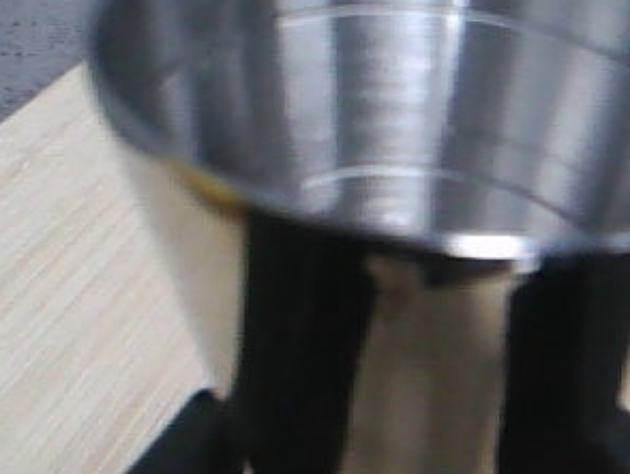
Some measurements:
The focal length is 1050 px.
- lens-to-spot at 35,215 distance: 24 centimeters
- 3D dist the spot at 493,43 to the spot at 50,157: 18 centimeters
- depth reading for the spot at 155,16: 8 centimeters
